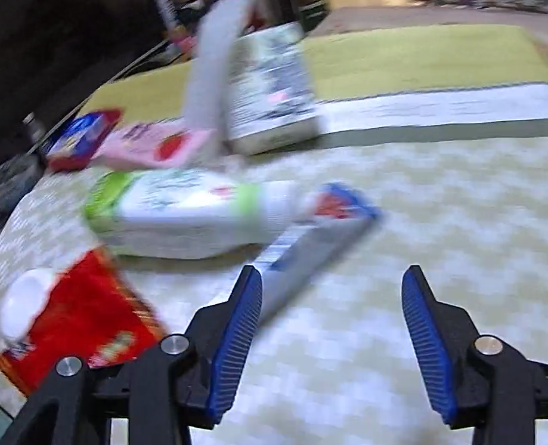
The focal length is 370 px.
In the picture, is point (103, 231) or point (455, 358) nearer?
point (455, 358)

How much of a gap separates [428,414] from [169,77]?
1.556ft

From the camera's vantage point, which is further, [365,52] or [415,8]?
[415,8]

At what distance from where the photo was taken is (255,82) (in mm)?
300

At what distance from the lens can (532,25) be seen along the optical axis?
139.4cm

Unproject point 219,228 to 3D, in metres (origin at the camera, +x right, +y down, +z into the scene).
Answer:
(-0.033, 0.004, 0.219)

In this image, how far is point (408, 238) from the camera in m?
0.209

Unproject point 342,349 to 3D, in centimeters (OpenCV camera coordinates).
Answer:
(3.3, 6.6, 17.9)

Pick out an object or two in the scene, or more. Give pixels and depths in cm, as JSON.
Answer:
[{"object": "tube", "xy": [316, 249], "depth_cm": 20.7}]

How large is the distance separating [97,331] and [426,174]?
23.8cm

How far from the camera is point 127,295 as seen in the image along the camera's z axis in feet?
0.660

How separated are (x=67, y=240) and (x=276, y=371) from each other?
0.248 meters

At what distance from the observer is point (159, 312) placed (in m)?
0.229

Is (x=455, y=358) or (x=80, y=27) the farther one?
(x=80, y=27)

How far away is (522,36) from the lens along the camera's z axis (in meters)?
0.294

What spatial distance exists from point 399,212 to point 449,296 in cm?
6.7

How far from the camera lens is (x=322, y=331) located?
18.9 cm

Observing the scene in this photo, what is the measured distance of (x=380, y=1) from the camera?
2322mm
